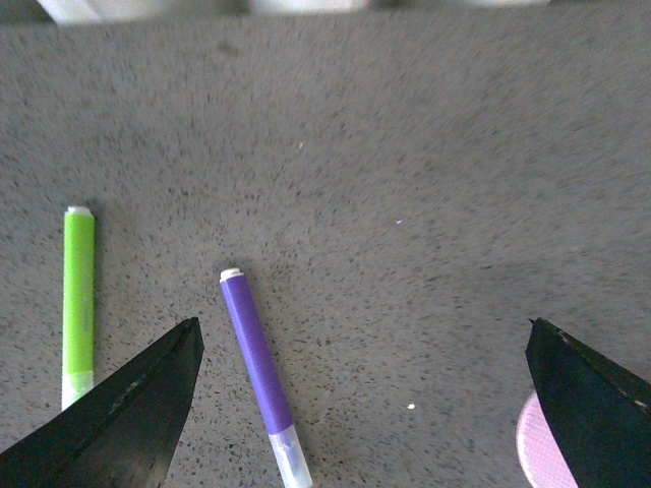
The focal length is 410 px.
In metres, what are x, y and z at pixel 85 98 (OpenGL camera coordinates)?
(-0.163, 0.103, -0.274)

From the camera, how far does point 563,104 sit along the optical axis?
0.954 feet

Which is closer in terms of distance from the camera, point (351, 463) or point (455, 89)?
point (351, 463)

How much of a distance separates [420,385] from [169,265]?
0.569 feet

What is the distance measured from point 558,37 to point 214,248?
29.6 centimetres

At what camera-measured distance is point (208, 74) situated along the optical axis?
0.281m

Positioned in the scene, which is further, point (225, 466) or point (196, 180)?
point (196, 180)

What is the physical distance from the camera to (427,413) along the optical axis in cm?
24.6

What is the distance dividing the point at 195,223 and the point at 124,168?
61 millimetres

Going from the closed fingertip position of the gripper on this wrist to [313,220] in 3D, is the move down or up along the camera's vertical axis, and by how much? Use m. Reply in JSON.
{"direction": "up", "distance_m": 0.041}

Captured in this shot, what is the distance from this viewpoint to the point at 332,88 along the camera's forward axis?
0.929 feet

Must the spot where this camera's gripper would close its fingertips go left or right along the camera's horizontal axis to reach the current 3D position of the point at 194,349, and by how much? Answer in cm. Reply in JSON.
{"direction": "left", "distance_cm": 4.0}

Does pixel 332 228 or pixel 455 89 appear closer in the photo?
pixel 332 228

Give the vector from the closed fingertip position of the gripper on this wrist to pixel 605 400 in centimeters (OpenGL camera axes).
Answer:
(4.4, -0.7, 2.5)

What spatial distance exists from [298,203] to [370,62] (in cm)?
11.8

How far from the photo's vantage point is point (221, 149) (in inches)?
10.65

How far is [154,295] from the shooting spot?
251mm

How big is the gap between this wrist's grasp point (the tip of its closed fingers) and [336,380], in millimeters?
157

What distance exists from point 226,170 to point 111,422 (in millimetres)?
221

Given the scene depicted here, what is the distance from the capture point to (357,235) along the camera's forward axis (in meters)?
0.264

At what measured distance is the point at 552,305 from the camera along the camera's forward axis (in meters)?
0.263

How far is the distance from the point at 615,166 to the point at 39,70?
1.335 feet

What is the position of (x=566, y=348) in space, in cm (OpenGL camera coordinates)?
(5.2, -2.1, -8.7)

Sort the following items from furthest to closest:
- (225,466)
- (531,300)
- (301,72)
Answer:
(301,72) > (531,300) > (225,466)

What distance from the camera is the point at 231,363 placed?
246 mm

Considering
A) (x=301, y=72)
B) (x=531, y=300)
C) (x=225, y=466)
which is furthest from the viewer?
(x=301, y=72)

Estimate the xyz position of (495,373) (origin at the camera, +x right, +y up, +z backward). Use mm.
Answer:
(107, -78, -253)
